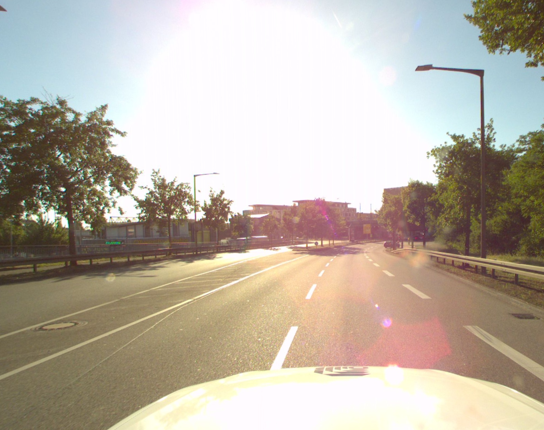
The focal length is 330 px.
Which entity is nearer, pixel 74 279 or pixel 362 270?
pixel 74 279

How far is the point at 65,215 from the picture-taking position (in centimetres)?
2224

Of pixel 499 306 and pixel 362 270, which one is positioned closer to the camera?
pixel 499 306

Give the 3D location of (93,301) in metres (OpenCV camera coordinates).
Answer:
(-4.59, 2.32, 9.77)

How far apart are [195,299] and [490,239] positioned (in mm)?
24715

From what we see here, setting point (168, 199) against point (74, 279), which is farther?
point (168, 199)

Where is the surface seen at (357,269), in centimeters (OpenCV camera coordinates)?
(487, 302, 1795)

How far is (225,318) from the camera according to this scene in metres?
6.85

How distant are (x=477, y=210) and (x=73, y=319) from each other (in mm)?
15931

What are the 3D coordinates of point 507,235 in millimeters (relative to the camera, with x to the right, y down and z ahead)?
(18108, 1465, 22493)

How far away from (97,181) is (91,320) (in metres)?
13.9

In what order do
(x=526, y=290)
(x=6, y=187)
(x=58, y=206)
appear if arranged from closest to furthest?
(x=526, y=290)
(x=6, y=187)
(x=58, y=206)

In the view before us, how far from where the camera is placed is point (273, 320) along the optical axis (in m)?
6.54

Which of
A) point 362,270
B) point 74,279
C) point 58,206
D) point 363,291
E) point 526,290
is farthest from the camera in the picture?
point 58,206

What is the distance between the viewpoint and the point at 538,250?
17.6 metres

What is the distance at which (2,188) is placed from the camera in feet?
61.1

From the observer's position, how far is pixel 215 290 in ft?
36.4

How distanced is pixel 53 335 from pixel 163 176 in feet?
89.3

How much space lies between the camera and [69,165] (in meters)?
18.8

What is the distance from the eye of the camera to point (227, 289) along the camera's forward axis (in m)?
11.3

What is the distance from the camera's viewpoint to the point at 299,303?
819cm

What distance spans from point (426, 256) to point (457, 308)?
71.2 feet

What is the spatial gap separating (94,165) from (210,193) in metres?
24.6
